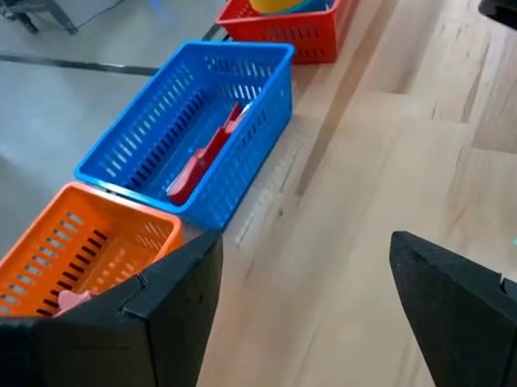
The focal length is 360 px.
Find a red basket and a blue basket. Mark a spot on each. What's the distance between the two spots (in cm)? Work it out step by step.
Red basket: pixel (314, 30), depth ≈ 30.0 cm
Blue basket: pixel (215, 74), depth ≈ 32.0 cm
Offset in the image plane ≈ 9.1 cm
Depth offset = 32.0 - 30.0 = 2.0 cm
Straight-line distance = √(offset in the image plane² + depth offset²) = √(9.1² + 2.0²) = 9.3 cm
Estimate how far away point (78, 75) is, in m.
2.423
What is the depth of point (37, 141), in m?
2.107
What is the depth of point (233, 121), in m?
0.293
